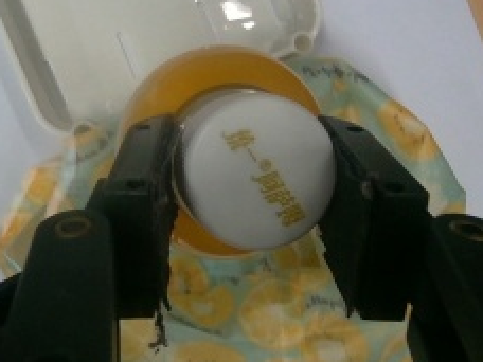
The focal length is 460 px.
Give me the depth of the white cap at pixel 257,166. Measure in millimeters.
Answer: The white cap at pixel 257,166 sits about 92 millimeters away.
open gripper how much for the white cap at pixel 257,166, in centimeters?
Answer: Somewhere near 3.2 centimeters.
